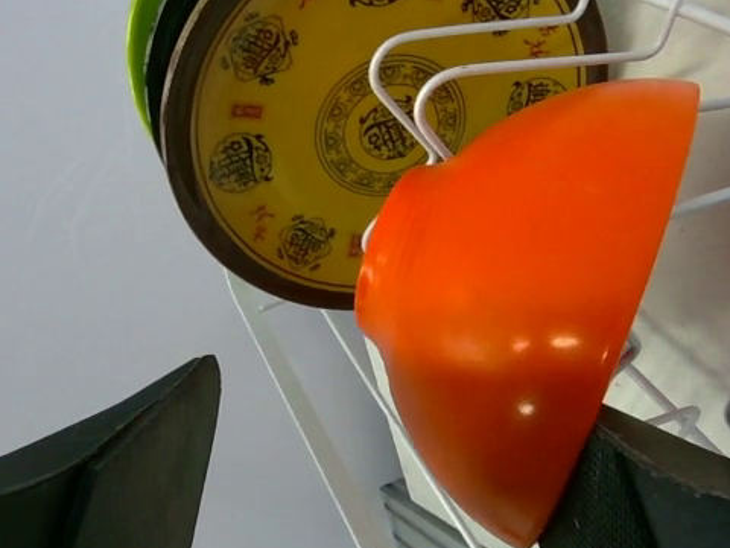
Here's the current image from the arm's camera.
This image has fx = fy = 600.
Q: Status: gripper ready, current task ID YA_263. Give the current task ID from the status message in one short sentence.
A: The current task ID is YA_263.
Q: Is the orange bowl at (520, 296) nearer to the point the photo was taken from than point (149, 121)? (yes/no)
A: yes
Q: Camera-to-point (2, 395) range? A rough figure will do. Write numbers in words.
A: forty-four centimetres
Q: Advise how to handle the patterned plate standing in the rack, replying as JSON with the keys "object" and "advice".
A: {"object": "patterned plate", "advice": "Grip it gently by the rim and lift it clear of the rack wires without knocking the dishes beside it."}
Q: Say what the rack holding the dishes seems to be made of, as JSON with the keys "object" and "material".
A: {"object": "dish rack", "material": "coated metal wire"}
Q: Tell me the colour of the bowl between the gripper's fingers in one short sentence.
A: The bowl is bright orange.
